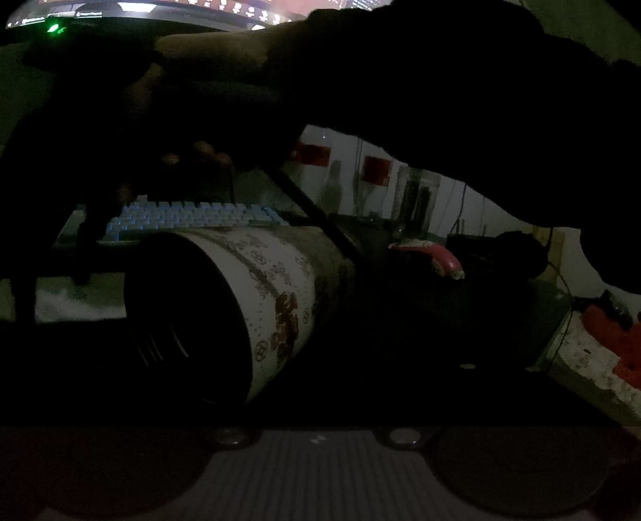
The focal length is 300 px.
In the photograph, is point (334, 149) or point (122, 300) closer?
point (122, 300)

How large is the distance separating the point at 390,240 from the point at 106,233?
464 millimetres

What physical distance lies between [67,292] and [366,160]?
24.04 inches

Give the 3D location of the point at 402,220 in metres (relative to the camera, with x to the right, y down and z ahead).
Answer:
(0.187, -0.101, 0.600)

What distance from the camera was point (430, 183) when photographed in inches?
21.57

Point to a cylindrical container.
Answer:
(280, 304)

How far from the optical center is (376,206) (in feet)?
2.191

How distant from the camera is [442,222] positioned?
977 mm

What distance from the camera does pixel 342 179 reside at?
0.740 metres

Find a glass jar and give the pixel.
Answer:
[416,200]

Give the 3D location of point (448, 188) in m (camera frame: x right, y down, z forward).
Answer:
(0.477, -0.283, 0.945)

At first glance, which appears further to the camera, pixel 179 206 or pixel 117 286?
pixel 179 206

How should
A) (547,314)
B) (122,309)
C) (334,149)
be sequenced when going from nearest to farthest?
(122,309)
(547,314)
(334,149)

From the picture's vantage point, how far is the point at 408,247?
395mm

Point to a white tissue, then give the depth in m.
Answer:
(76,301), 0.169 m

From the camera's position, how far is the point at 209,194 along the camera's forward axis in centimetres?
55.6

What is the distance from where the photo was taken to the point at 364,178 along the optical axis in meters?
0.640

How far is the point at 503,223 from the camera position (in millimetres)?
1058

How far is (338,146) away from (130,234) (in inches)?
22.20

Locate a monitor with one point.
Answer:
(200, 8)

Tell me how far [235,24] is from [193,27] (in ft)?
0.167
